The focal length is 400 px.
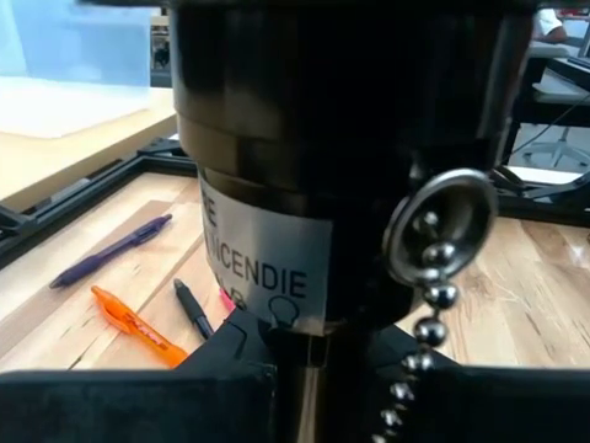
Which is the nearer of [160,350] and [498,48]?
[498,48]

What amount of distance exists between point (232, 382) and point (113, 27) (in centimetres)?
75.3

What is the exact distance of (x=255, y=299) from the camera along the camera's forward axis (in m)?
0.07

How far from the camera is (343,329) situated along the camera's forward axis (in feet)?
0.21

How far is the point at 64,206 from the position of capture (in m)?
0.36

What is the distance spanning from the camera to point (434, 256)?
0.197 ft

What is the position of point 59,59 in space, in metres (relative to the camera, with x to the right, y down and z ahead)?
(-0.385, -0.264, 0.615)

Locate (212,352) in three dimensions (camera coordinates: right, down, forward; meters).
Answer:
(-0.013, 0.021, 0.063)

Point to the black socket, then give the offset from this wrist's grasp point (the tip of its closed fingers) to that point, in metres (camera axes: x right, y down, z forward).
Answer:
[283,295], offset (-0.003, -0.008, -0.047)

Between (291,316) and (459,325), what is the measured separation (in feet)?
0.78

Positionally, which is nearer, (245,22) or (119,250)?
(245,22)

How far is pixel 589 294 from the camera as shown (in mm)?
300

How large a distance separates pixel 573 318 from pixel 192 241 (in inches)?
11.16

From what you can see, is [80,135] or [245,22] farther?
[80,135]

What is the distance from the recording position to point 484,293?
29.8cm

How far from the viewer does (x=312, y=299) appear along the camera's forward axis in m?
0.06

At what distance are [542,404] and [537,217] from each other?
1.359 feet

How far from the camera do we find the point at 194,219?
1.211 ft
